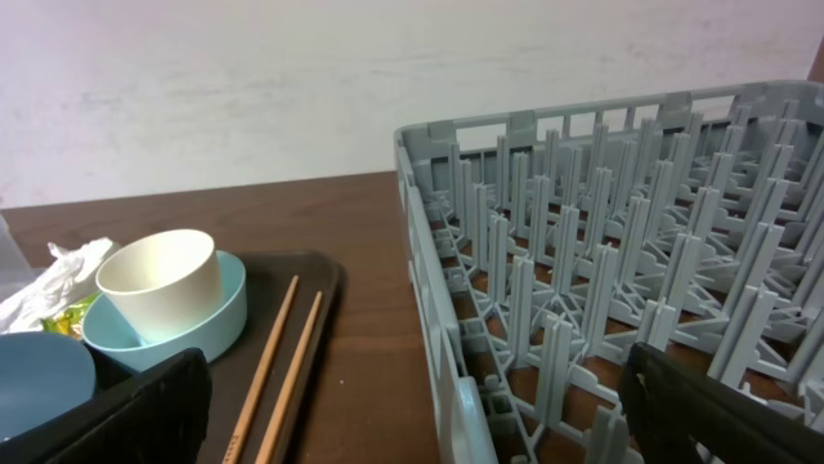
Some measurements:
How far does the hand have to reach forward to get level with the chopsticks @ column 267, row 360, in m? Around 0.178 m.
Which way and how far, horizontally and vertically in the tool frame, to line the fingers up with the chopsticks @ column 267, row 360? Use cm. Left by 11.0 cm; down by 15.3 cm.
